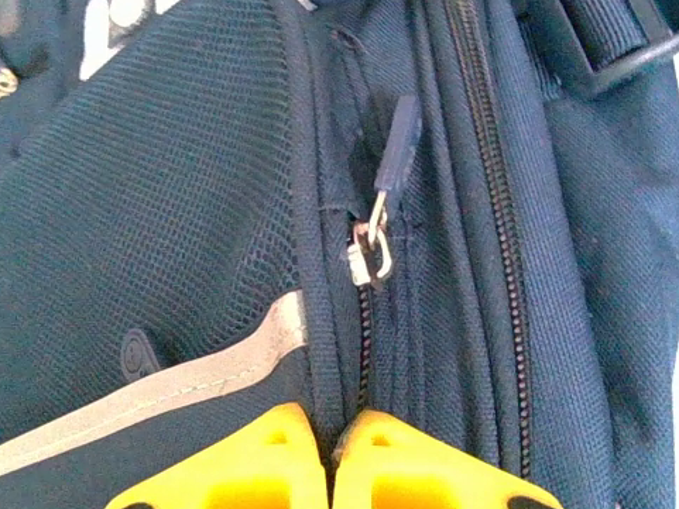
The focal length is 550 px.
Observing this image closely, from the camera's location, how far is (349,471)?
0.071 m

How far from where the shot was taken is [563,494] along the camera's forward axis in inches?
4.30

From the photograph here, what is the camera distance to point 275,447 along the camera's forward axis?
0.078 meters

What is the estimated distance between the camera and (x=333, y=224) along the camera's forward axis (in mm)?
101

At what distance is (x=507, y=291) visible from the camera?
11.1cm

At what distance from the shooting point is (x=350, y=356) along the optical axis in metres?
0.098

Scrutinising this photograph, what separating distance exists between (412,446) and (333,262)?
0.117 ft

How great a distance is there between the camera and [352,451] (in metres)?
0.076

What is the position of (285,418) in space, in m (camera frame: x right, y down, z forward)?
(-0.008, 0.026, 0.087)

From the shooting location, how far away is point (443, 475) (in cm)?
7.1

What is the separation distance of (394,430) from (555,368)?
4.5 cm

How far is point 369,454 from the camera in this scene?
0.245ft

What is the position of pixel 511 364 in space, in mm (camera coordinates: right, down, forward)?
(34, 21, 109)

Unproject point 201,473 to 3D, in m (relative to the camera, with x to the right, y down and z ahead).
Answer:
(-0.018, 0.028, 0.071)
